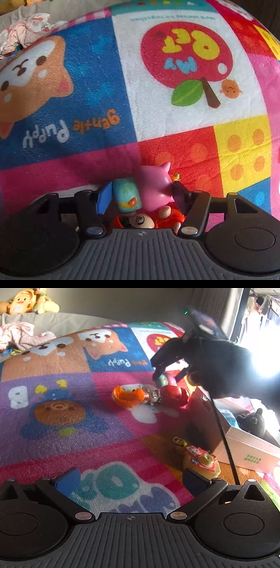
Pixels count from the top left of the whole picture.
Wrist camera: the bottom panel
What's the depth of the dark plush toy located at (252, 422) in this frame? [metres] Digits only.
0.291
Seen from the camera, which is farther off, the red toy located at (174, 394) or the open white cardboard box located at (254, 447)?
red toy
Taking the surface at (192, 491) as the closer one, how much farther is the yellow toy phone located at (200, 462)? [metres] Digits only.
0.085
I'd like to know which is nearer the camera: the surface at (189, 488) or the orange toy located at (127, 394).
surface at (189, 488)
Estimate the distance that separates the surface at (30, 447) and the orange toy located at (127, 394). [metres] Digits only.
0.205
